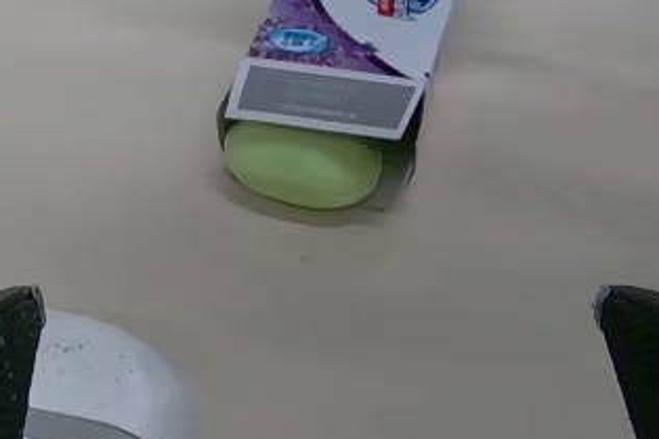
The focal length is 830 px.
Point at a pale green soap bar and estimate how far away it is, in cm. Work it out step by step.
Location: (307, 169)
Edges: (225, 156), (378, 179)
Size in the image = √((378 − 225)² + (179 − 156)²) = 155 px
Real size ≈ 4.9 cm
Distance = focal length × real size / size in the image = 830 × 4.9 / 155 = 26.2 cm
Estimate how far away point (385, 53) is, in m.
0.273
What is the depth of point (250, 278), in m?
0.236
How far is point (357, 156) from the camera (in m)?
0.258
